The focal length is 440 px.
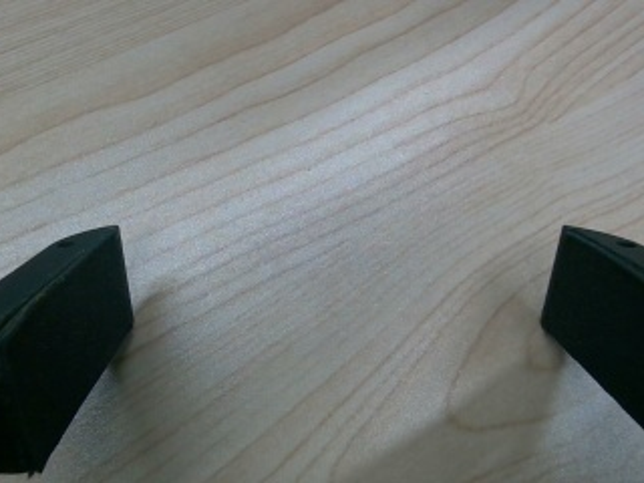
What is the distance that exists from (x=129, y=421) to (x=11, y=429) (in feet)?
0.145

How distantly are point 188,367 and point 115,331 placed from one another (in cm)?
2.5

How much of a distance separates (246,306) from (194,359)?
0.018 meters

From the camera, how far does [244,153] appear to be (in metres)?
0.131

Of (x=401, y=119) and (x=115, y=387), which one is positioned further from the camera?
(x=401, y=119)

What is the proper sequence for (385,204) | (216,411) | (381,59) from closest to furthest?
1. (216,411)
2. (385,204)
3. (381,59)

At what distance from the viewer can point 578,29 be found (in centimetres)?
16.4

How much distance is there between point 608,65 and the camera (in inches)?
6.15

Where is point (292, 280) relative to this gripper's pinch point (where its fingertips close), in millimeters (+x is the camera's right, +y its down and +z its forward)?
(-12, 8, 3)

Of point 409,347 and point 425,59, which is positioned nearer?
point 409,347

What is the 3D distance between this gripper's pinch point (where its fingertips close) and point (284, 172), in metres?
0.032

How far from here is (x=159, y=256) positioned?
11.7 cm

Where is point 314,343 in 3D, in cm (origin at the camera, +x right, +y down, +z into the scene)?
(-0.2, 2.6, 11.0)

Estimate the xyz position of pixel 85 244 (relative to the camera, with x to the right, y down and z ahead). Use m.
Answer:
(-0.045, 0.001, 0.081)

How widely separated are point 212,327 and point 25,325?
5.3cm

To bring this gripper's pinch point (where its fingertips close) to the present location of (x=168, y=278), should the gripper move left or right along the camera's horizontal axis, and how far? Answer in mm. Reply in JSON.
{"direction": "left", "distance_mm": 46}

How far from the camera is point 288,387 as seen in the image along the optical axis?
0.106 metres

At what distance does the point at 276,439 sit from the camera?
0.101 metres

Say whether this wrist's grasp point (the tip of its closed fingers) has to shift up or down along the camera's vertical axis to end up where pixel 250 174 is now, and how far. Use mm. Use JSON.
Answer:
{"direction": "up", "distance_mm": 22}

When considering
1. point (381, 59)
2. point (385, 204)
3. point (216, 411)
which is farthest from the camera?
point (381, 59)

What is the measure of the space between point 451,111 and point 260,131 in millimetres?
62

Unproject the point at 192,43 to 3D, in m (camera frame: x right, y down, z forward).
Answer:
(-0.045, -0.069, 0.150)

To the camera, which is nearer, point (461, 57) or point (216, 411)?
point (216, 411)

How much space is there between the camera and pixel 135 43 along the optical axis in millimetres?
149

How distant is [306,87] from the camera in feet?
0.473

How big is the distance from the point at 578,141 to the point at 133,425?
0.495 ft

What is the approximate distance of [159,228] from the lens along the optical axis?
0.121m
